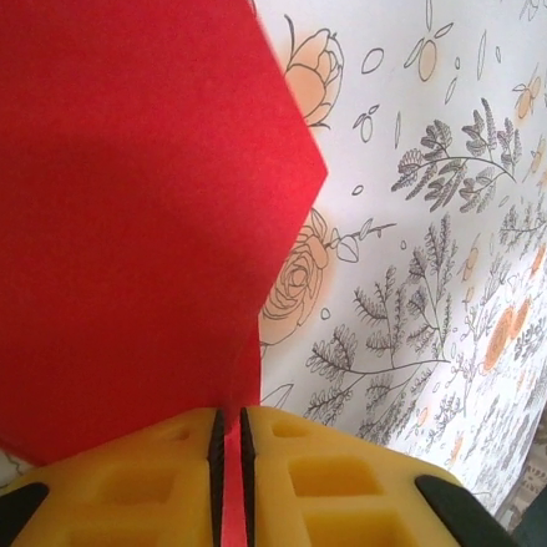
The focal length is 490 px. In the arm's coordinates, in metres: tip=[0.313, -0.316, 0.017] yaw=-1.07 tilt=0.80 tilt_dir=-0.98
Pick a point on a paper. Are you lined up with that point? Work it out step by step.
Paper: pixel (42, 198)
Going straight down, the gripper lands at: (217, 417)
Error right in the picture ≈ -0.028 m
Error up in the picture ≈ 0.052 m
Picture right, in the arm's axes = (cos(yaw), sin(yaw)) = (cos(-1.07), sin(-1.07)) = (0.480, -0.877)
Picture up, in the arm's axes = (-sin(yaw), cos(yaw)) = (0.877, 0.480)
Move = error right · picture right + error up · picture up = -0.028 · (0.480, -0.877) + 0.052 · (0.877, 0.480) = (0.032, 0.050) m
New position = tip + move = (0.313, -0.316) + (0.032, 0.050) = (0.345, -0.266) m
Length of the move = √(0.032² + 0.050²) = 0.059 m
Lined up (within 0.02 m)? 0.059 ≥ 0.02, so no
